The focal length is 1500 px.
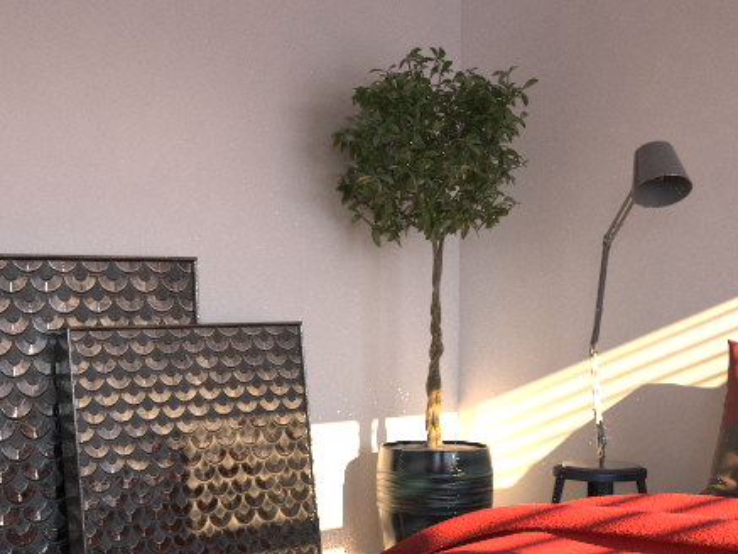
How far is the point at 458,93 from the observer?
550 centimetres

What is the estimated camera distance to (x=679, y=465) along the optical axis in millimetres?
5549

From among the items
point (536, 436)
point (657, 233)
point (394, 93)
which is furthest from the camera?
point (536, 436)

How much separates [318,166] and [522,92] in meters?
0.94

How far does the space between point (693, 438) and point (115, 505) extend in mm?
2148

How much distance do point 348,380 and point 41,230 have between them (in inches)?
59.7

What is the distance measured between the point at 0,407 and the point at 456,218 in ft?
6.04

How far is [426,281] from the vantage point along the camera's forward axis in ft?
20.1

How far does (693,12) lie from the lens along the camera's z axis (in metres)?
5.54

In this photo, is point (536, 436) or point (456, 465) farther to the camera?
point (536, 436)

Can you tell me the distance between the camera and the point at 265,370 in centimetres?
525

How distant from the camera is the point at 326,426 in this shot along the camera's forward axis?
225 inches

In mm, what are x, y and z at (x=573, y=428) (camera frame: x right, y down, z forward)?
(796, 592, 5878)

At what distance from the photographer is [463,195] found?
5520mm

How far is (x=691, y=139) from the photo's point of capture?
5534 millimetres

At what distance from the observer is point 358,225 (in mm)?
5851

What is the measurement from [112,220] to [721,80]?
7.27 feet

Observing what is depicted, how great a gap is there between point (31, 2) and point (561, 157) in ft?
7.22

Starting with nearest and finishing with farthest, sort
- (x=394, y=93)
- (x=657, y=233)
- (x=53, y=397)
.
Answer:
(x=53, y=397) → (x=394, y=93) → (x=657, y=233)

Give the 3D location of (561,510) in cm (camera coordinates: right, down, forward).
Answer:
(44, 54, 343)

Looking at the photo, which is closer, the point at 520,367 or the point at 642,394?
the point at 642,394

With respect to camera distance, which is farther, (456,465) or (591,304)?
(591,304)

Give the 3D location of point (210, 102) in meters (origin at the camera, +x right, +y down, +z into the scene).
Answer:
(-0.56, -0.62, 5.31)
